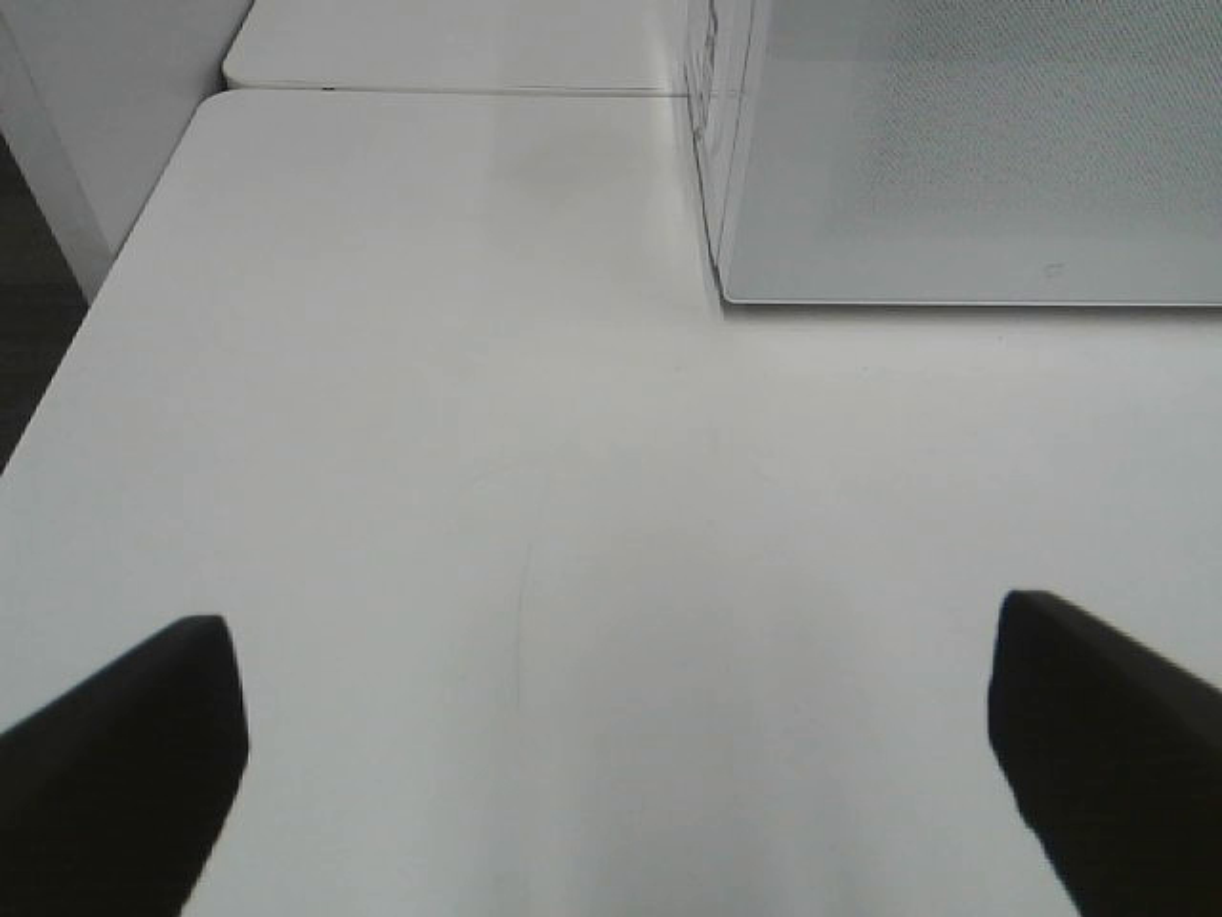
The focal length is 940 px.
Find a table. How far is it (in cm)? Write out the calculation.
Location: (459, 85)
Edges: (231, 47), (673, 47)
Size in pixels = 673 − 231 = 442 px
Real size ≈ 34.4 cm
Distance from the camera = focal length × real size / size in pixels = 940 × 34.4 / 442 = 73.2 cm
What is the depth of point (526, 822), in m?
0.35
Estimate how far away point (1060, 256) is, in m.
0.52
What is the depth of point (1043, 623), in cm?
10.8
